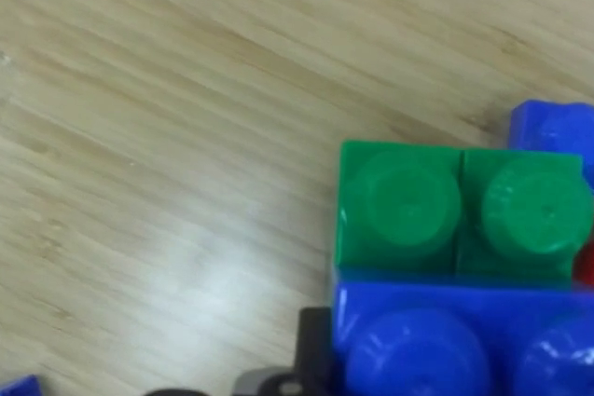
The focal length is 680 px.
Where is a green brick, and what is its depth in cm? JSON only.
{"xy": [398, 179], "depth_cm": 16.3}
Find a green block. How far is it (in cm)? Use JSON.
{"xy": [527, 193], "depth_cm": 16.2}
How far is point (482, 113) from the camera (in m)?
0.273
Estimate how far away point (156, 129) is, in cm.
27.0
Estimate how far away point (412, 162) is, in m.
0.164
